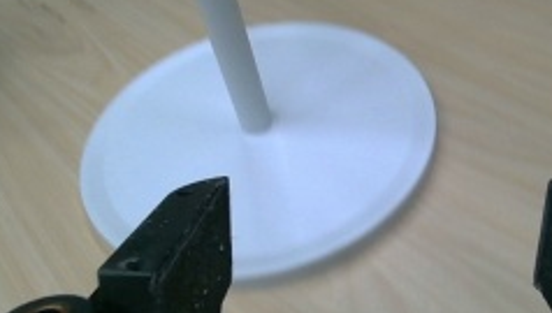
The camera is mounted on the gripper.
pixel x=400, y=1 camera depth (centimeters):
38.8
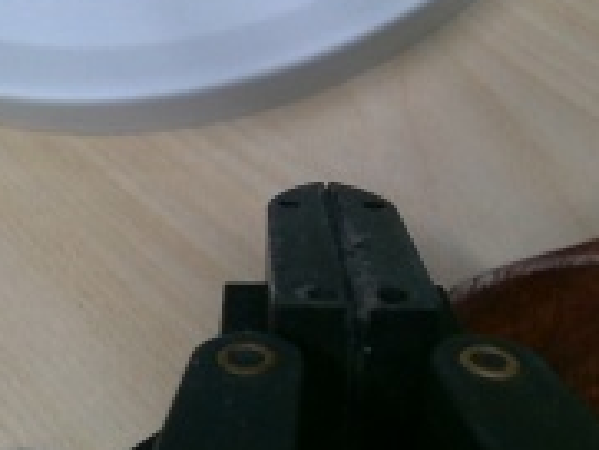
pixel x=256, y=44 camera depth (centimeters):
13.1
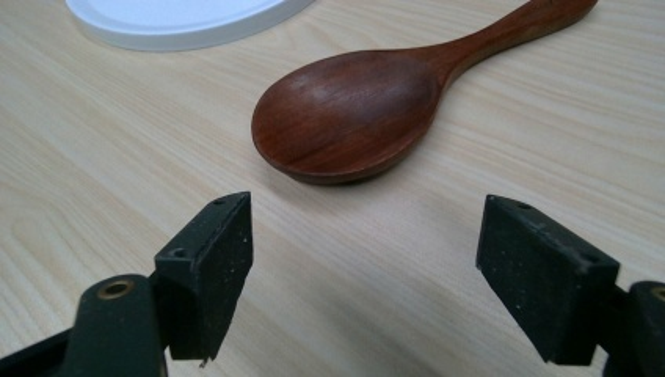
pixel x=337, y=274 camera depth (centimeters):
13.4
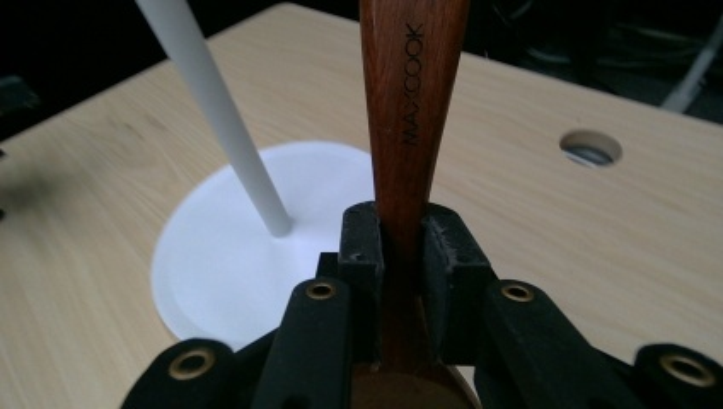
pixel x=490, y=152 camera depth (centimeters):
33.6
